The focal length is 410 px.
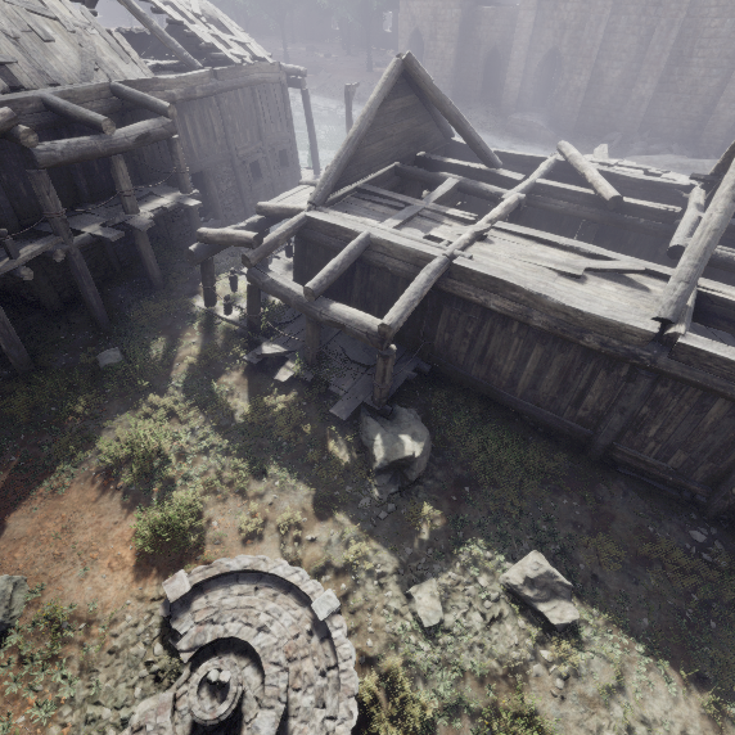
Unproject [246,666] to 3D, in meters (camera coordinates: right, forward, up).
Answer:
(-1.92, 6.50, -4.69)

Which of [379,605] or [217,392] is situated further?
[217,392]

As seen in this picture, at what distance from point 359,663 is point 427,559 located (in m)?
2.19

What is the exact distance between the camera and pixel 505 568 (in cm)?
823

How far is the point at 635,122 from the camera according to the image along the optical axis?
2886 cm

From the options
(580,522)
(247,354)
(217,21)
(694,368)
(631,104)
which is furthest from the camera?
(631,104)

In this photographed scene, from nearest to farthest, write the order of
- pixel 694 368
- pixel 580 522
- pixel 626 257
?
1. pixel 694 368
2. pixel 580 522
3. pixel 626 257

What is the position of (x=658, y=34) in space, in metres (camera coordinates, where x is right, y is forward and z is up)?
(18.10, 25.74, 20.81)

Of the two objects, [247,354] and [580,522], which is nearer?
[580,522]

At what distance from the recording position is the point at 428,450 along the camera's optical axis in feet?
31.1

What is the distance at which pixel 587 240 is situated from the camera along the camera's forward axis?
45.3 feet

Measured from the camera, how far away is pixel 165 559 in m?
8.12

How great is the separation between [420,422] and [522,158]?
11787 mm

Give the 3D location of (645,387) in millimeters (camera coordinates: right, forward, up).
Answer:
(5656, 8526, -400)

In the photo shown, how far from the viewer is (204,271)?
12.5 m

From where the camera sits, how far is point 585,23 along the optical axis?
27.9 m

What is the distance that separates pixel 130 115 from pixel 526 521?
56.7ft

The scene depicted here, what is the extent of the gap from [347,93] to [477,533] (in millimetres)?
21455

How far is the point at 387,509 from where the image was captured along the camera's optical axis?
354 inches

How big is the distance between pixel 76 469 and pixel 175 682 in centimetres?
522

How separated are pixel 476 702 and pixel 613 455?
19.8ft

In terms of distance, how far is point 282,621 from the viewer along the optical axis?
23.4 feet

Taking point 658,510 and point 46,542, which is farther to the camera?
point 658,510
